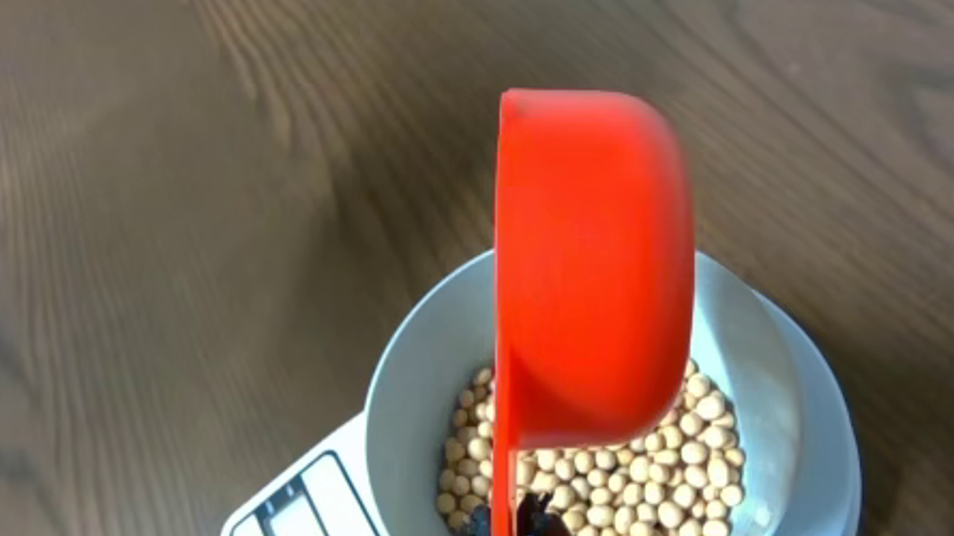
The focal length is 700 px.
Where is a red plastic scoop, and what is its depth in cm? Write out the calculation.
Pixel: (594, 213)
Edge pixels: (498, 327), (689, 330)
Size in the image = sqrt((689 - 498)**2 + (330 - 327)**2) = 191 px
Real size ~ 2.8 cm
Depth = focal length * real size / size in the image = 700 * 2.8 / 191 = 10.3 cm
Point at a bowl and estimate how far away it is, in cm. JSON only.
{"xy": [438, 350], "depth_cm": 22.4}
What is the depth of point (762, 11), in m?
0.36
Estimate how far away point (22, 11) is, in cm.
59.9
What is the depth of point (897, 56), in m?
0.33
